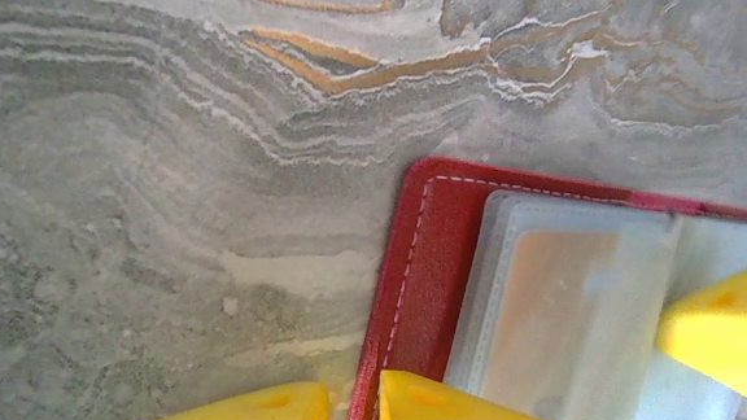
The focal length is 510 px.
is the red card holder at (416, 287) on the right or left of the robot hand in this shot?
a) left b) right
b
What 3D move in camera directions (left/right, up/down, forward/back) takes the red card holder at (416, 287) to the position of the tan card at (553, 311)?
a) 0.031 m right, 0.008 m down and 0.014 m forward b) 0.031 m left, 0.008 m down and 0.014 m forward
a
